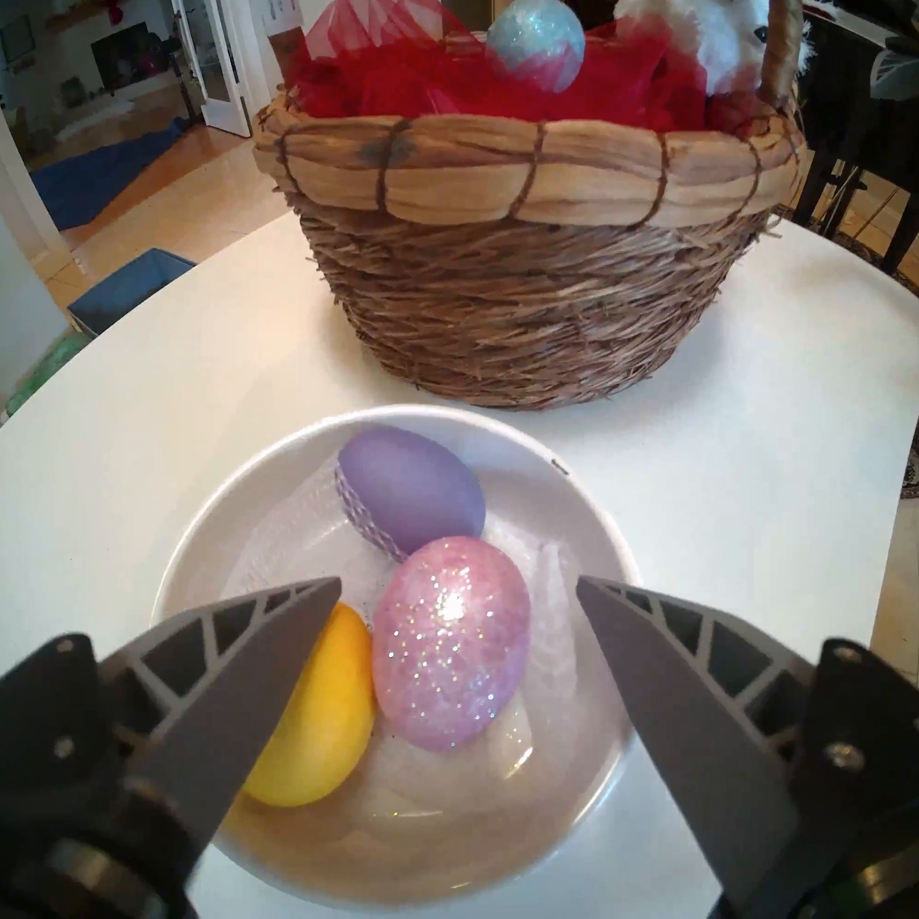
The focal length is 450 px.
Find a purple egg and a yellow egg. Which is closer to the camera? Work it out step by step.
Purple egg: at (411, 491), depth ≈ 13.8 cm
Yellow egg: at (314, 712), depth ≈ 10.3 cm
Compare the depths: 10.3 < 13.8
Answer: yellow egg
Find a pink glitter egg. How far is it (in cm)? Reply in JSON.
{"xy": [453, 642], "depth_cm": 10.8}
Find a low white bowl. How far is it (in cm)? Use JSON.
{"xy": [429, 827], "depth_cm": 11.1}
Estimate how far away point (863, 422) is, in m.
0.21
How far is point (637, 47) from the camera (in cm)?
18.8
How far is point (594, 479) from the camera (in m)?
0.20
